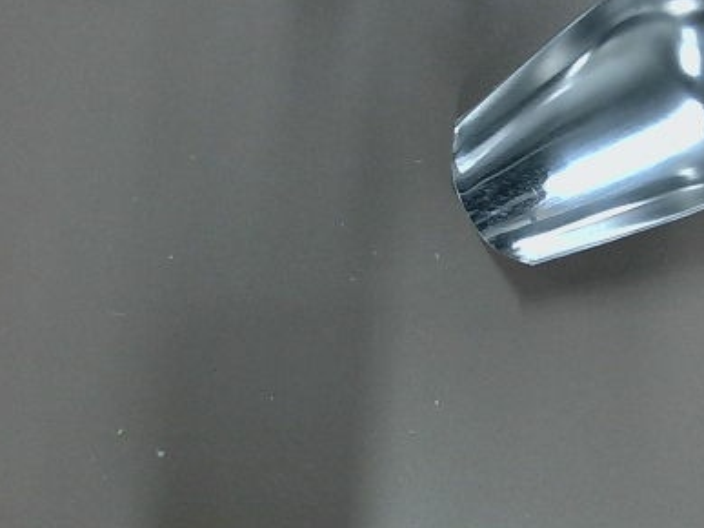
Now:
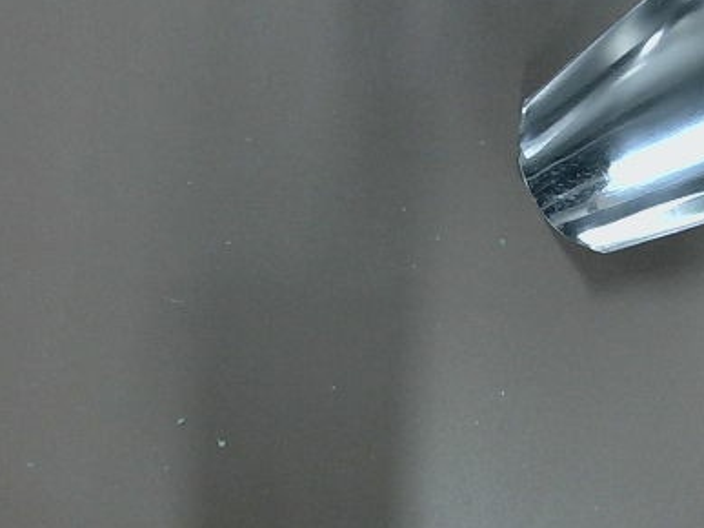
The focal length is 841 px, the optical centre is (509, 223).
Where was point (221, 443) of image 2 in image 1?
[160, 453]
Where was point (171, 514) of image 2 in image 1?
[110, 525]
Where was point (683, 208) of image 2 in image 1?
[608, 221]
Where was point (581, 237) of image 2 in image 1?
[511, 250]
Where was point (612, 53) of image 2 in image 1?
[540, 75]
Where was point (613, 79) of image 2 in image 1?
[542, 99]
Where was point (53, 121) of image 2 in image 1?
[1, 139]
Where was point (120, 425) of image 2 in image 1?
[61, 436]
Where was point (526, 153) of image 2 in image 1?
[460, 170]
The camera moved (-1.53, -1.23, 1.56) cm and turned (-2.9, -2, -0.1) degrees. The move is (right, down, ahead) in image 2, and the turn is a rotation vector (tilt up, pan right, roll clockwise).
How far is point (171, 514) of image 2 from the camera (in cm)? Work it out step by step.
Match in image 1: (110, 525)
Lens distortion: small
Without the rotation = (110, 525) rotated by (2.9, 2, 0.1) degrees = (151, 473)
Shift in y = 473 - 514 = -41 px
Pixels from centre = 473 - 223 = 250 px
Depth = (focal length · move down - pixels from centre · move ahead) / shift = (841 · (-1.23) - 250 · 1.56) / (-41) = (-1034.43 - 390) / (-41) = -1424.43 / (-41) = 34.7 cm
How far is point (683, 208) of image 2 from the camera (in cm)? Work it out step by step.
Match in image 1: (608, 221)
Lens distortion: small
Without the rotation = (608, 221) rotated by (2.9, 2, 0.1) degrees = (638, 178)
Shift in x = 638 - 683 = -45 px
Pixels from centre = 638 - 509 = 129 px
Depth = (focal length · move right - pixels from centre · move ahead) / shift = (841 · (-1.53) - 129 · 1.56) / (-45) = (-1286.73 - 201.24) / (-45) = -1487.97 / (-45) = 33.1 cm
